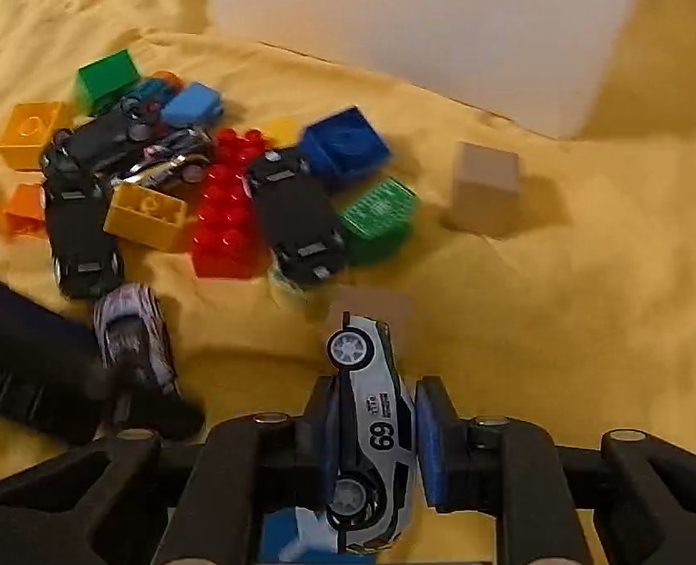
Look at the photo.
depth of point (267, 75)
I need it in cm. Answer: ~32 centimetres
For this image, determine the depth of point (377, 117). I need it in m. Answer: ~0.30 metres
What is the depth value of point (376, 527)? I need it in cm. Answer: ~12 centimetres
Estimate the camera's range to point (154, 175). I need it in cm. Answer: ~25 centimetres
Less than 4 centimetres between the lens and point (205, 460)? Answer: nope
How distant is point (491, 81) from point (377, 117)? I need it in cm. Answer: ~6 centimetres
